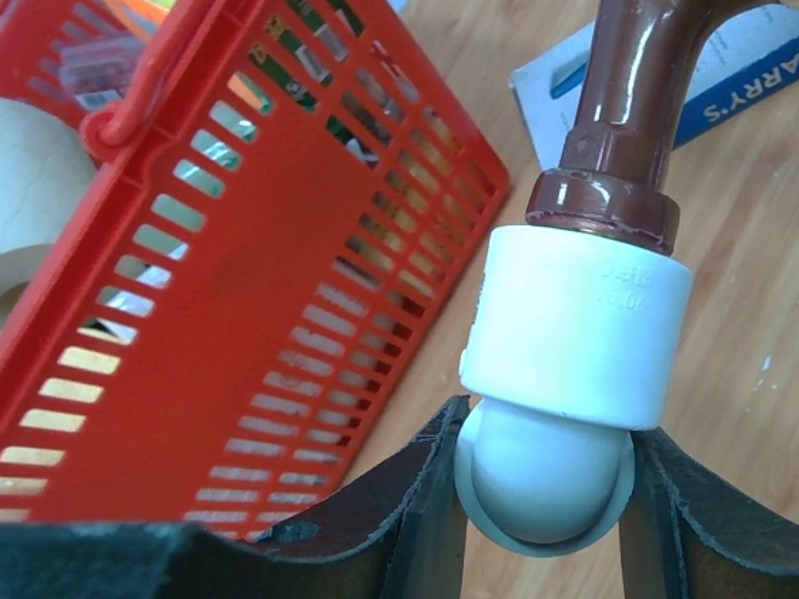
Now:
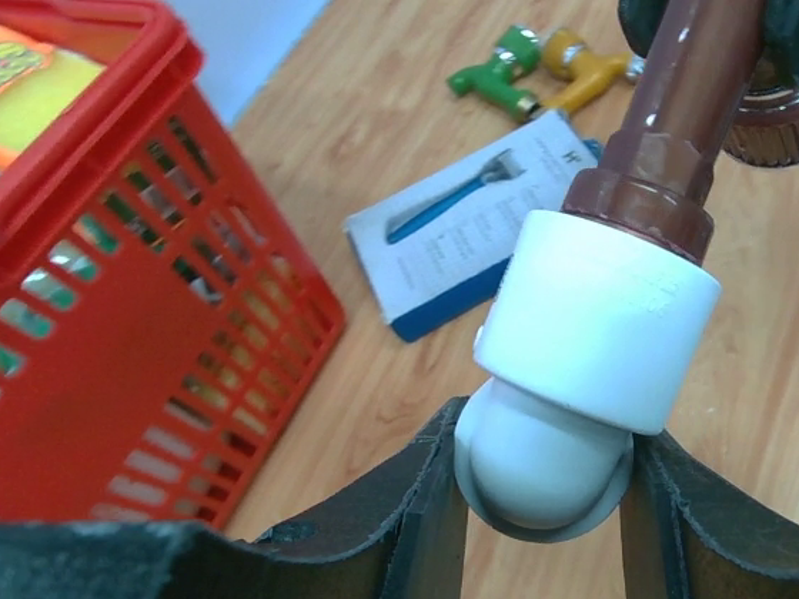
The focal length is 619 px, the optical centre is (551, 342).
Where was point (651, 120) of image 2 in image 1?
moved
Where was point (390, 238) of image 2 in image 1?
[554, 92]
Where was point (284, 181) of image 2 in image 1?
[460, 39]
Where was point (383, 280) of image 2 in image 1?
[544, 137]
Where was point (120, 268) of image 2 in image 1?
[276, 129]
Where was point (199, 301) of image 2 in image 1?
[356, 162]
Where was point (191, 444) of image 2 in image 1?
[362, 302]
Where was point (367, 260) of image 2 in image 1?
[530, 117]
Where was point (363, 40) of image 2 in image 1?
out of view
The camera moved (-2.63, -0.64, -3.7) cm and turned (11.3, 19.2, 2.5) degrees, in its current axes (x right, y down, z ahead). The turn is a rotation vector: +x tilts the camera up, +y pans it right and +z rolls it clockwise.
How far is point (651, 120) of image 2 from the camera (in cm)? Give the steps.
In image 1: it moved, so can't triangulate
Depth by eye ≈ 10.3 cm
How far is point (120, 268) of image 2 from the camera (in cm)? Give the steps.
In image 1: (276, 129)
Lens distortion: small
Corrected for the turn = (276, 129) rotated by (-11.3, -19.2, -2.5) degrees = (-13, 244)
Shift in x = -13 - 120 = -133 px
Pixels from centre = -13 - 551 = -564 px
Depth = (focal length * move right - pixels from centre * move ahead) / shift = (619 * (-2.63) - (-564) * (-3.7)) / (-133) = (-1627.97 - 2086.8) / (-133) = -3714.77 / (-133) = 27.9 cm
